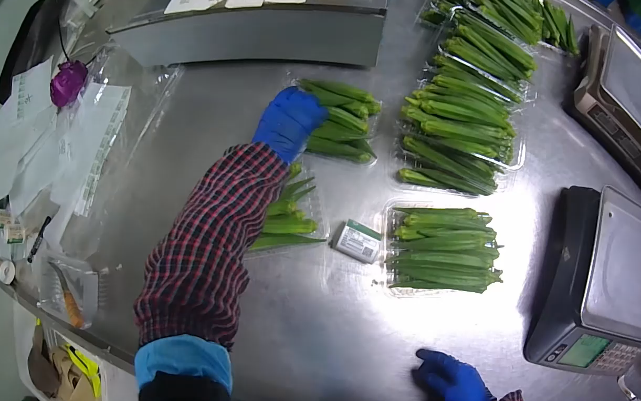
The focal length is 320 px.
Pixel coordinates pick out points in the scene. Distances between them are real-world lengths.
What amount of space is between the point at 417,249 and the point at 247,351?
0.33 m

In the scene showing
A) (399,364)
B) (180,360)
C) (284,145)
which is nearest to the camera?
(180,360)

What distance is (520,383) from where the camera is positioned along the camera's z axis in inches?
17.00

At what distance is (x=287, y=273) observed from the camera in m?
0.50

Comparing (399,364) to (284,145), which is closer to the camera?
(284,145)

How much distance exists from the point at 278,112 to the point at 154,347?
0.31 m

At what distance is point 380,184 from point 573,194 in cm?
35.3

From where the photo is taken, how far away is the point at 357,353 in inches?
18.70

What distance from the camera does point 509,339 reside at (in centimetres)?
45.1

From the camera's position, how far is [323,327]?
1.590 feet

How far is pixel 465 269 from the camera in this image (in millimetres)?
414

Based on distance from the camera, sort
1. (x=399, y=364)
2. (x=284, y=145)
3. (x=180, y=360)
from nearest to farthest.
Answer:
(x=180, y=360)
(x=284, y=145)
(x=399, y=364)

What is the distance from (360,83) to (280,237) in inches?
11.77

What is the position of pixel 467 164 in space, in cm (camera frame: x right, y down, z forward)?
(21.6, -5.9, 44.6)

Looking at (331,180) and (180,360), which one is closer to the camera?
(180,360)

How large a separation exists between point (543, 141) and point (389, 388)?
21.17 inches

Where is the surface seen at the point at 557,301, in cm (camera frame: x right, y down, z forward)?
(38.7, 15.6, 40.6)

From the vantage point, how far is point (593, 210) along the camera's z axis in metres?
0.40

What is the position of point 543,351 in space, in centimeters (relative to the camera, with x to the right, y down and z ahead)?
(37.6, 24.9, 40.9)

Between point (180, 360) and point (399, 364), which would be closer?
point (180, 360)

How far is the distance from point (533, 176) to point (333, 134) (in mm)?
363

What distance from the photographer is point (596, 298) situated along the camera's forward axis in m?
0.35

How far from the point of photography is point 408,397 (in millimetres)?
456
